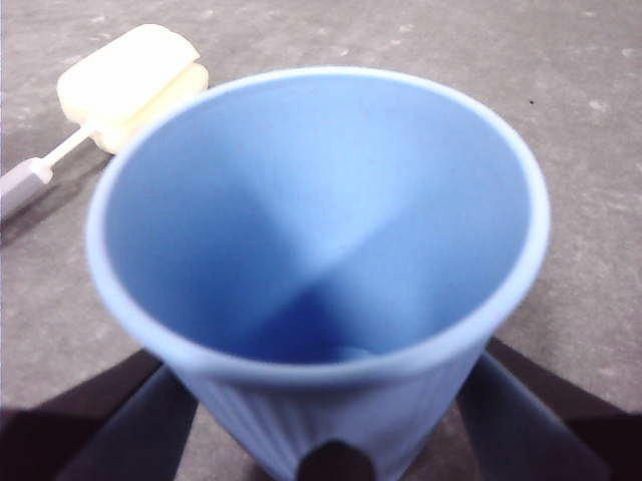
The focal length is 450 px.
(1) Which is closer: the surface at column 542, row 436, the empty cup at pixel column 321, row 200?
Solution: Should be the surface at column 542, row 436.
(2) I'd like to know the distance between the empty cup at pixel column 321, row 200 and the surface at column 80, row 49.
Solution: Somewhere around 35.6 cm.
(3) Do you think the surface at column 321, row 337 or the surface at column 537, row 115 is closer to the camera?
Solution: The surface at column 321, row 337 sits closer.
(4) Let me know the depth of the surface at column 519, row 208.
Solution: I'd say 7.6 cm.
